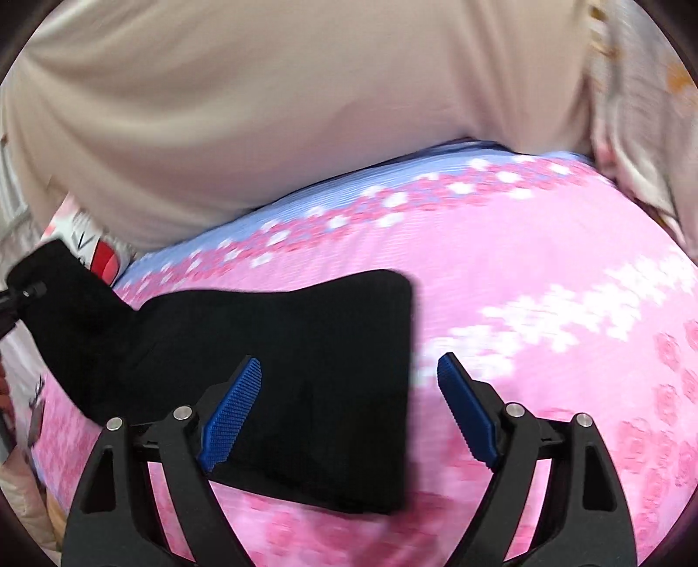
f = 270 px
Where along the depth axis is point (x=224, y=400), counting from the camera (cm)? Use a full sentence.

The depth of point (x=224, y=400) is 8.2 centimetres.

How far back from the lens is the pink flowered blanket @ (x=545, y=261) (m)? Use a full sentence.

From the viewpoint of this photo, the pink flowered blanket @ (x=545, y=261) is 0.215 metres away.

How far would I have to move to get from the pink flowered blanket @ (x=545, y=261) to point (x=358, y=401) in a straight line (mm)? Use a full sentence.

Measured point to point, the pink flowered blanket @ (x=545, y=261) and point (x=358, y=401) are 220 millimetres apart.

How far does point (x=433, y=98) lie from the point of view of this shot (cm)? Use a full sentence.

Point (x=433, y=98) is at a depth of 33.5 centimetres.

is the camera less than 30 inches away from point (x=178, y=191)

Yes.

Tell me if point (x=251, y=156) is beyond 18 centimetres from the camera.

Yes.

